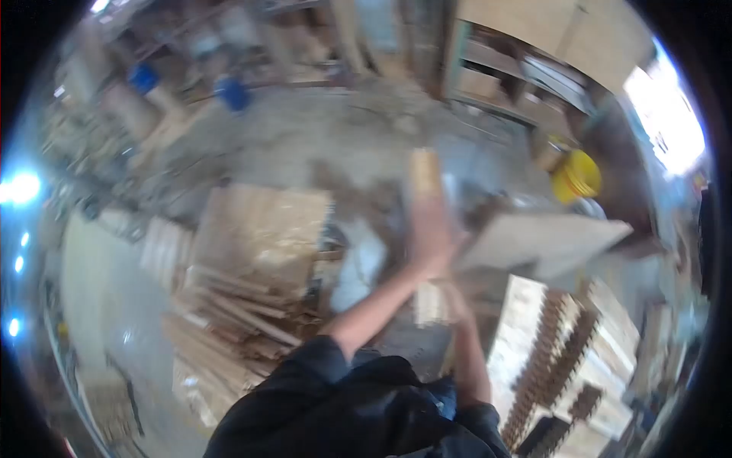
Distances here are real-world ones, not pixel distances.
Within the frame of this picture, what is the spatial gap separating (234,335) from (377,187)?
4.340 ft

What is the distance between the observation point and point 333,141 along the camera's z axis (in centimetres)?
163.0

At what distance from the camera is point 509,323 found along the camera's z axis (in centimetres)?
54.4

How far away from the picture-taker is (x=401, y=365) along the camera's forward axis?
60.4 cm

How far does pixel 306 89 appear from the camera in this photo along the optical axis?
4.835ft

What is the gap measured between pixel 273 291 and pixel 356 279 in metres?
0.715

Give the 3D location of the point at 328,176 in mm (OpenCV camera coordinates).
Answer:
(-212, -449, 1586)

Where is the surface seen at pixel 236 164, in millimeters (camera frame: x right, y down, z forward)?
(-948, -595, 1574)

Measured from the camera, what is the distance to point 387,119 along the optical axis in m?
1.635

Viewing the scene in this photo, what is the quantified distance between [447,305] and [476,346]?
0.123m

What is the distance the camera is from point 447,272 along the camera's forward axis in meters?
0.523

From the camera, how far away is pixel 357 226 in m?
1.543

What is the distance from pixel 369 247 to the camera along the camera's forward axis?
151.9 centimetres

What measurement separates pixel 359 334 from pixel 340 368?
0.118 m

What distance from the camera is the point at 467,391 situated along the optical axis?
374 mm

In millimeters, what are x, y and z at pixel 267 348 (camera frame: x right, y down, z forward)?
(-289, 338, 646)

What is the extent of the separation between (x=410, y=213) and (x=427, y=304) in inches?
8.71
